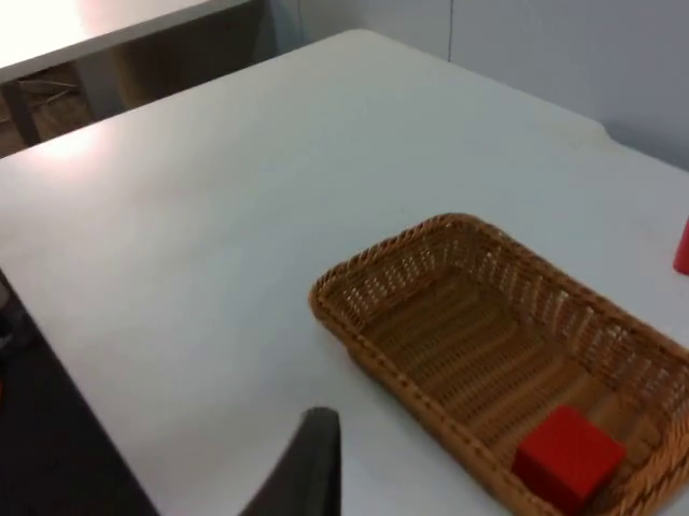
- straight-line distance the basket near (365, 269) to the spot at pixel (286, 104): 461 millimeters
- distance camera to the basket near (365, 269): 567 millimeters
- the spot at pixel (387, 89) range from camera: 973 millimeters
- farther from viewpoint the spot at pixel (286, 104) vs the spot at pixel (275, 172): The spot at pixel (286, 104)
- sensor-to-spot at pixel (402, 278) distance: 595 millimeters
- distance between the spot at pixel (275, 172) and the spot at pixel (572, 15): 421 millimeters
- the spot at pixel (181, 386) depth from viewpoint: 553 millimeters
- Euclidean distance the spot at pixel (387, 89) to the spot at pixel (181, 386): 594 millimeters
